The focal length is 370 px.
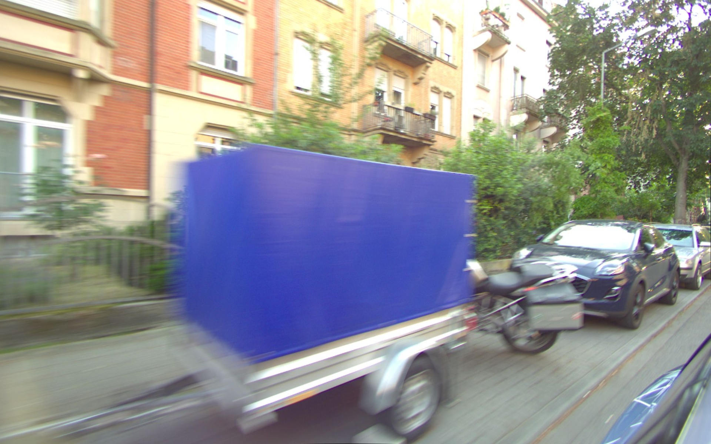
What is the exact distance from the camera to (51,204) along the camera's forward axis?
3.90 meters

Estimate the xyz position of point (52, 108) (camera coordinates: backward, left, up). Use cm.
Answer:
(-901, 732, 257)

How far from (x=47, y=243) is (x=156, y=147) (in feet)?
21.6

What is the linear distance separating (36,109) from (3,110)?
60 cm

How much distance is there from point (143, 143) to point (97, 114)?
117 centimetres

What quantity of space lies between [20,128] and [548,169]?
14.7m

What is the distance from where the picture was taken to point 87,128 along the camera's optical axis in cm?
894

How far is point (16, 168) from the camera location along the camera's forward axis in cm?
849

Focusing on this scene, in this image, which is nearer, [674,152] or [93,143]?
[93,143]

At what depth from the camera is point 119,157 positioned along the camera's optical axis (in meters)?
9.38

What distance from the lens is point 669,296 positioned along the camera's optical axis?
22.4 ft

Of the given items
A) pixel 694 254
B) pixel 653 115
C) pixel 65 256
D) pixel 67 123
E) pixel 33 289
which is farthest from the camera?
pixel 653 115

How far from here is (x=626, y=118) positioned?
17851 millimetres

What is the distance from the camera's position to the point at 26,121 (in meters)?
8.40

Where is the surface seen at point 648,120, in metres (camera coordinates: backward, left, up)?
(-19.37, -15.67, 4.96)

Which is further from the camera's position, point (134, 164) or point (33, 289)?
point (134, 164)

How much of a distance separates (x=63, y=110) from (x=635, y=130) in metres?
21.4

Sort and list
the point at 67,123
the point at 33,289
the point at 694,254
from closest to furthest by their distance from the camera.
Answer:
1. the point at 33,289
2. the point at 694,254
3. the point at 67,123

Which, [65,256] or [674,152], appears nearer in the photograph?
[65,256]

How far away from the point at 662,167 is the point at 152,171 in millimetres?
23503

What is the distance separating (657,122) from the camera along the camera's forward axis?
15.8 meters

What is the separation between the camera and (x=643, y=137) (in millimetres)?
16396

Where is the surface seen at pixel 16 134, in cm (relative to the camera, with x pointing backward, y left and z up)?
(-851, 775, 185)
